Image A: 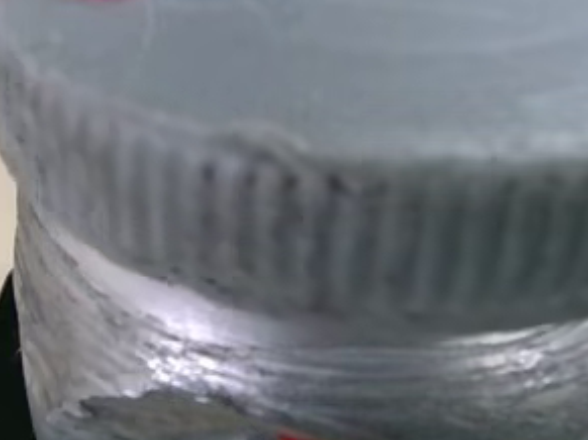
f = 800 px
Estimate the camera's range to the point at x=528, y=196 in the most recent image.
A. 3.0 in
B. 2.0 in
B.
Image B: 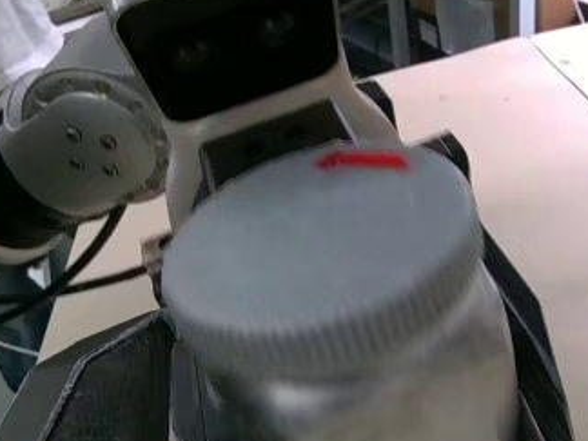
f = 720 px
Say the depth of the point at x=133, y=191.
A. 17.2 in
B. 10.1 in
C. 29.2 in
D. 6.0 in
B.
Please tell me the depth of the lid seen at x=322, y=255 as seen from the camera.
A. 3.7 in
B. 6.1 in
A.
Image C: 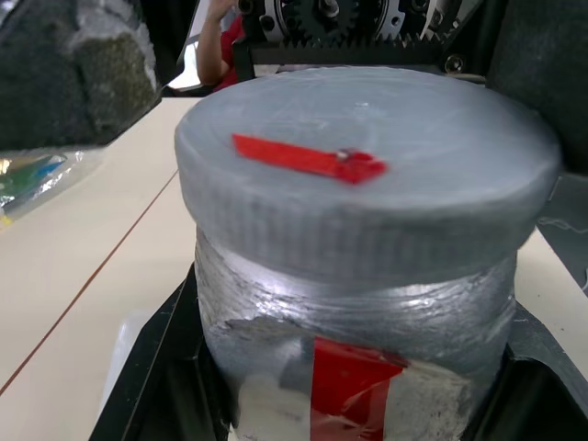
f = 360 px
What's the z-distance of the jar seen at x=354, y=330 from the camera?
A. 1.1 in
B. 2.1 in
B.
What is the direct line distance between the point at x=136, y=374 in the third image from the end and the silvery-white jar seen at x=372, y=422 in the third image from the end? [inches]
0.6 in
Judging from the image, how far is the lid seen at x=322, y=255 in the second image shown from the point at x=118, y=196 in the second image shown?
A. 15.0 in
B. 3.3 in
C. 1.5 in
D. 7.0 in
D.
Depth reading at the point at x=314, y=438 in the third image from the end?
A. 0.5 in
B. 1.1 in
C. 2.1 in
C.
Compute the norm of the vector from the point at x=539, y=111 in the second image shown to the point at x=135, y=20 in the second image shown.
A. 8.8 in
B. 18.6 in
B.
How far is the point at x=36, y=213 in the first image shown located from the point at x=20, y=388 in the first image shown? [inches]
0.7 in
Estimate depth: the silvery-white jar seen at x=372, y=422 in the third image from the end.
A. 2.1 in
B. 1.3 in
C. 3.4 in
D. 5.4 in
A.
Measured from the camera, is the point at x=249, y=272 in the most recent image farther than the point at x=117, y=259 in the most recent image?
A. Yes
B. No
B.
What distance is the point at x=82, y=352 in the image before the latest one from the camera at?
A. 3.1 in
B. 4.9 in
A.
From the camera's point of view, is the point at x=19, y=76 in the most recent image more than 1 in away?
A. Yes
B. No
A.
